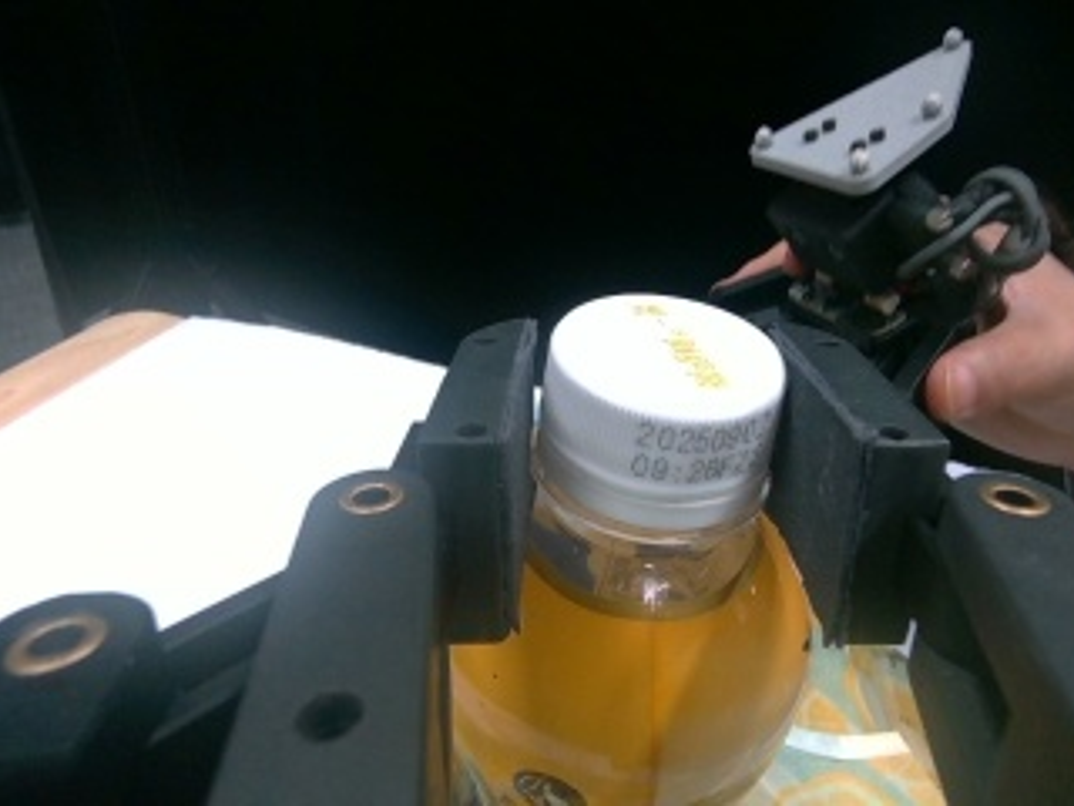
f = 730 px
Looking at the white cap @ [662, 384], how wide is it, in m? Around 0.030 m across.
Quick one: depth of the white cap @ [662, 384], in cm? Its depth is about 9.1 cm.
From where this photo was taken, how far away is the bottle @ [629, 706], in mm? About 97 mm.
